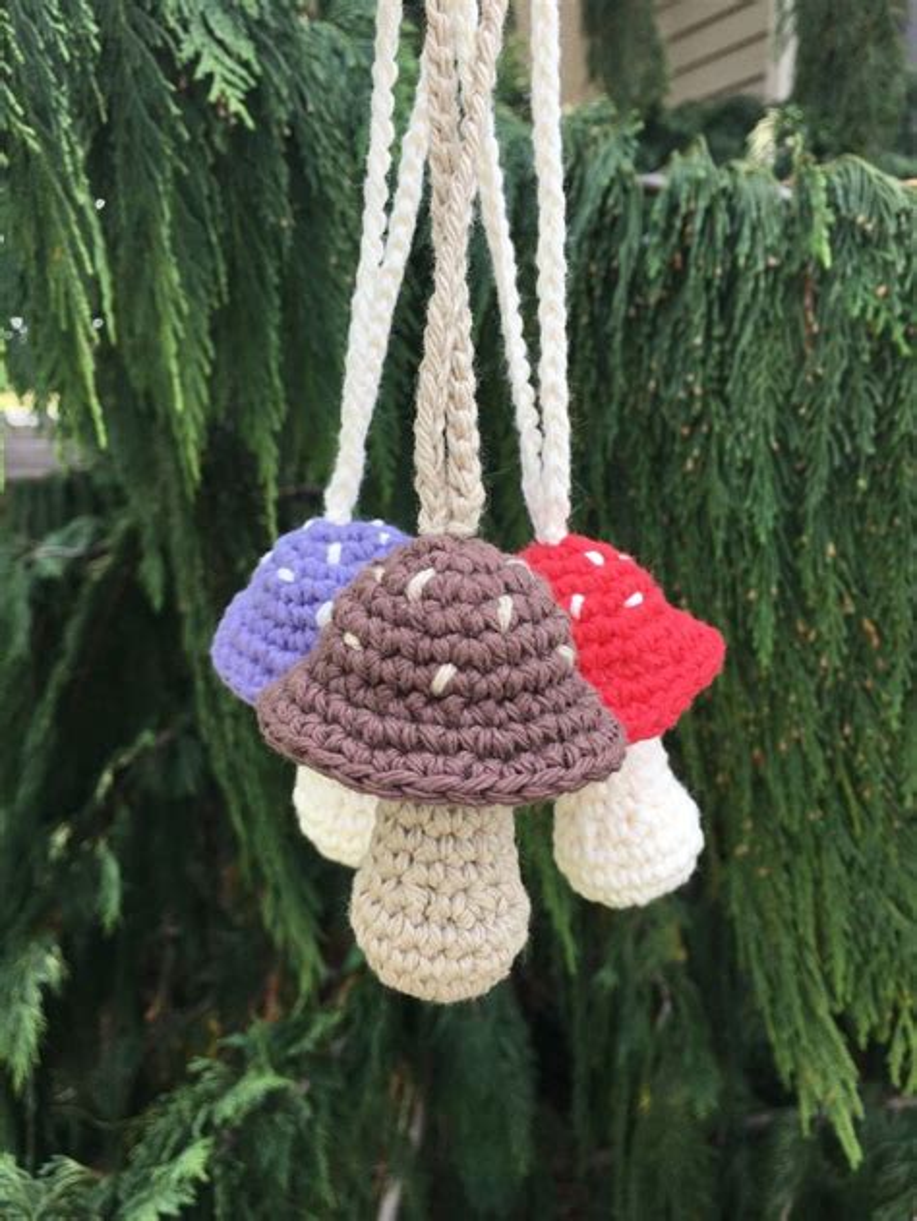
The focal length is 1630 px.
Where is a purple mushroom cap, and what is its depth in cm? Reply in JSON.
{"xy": [293, 600], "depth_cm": 30.6}
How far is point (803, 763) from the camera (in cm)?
40.9
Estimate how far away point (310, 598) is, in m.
0.305
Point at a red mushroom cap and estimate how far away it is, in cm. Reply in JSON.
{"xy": [629, 633], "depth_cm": 30.0}
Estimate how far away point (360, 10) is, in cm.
37.7
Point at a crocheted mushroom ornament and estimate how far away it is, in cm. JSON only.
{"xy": [443, 747], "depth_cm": 25.9}
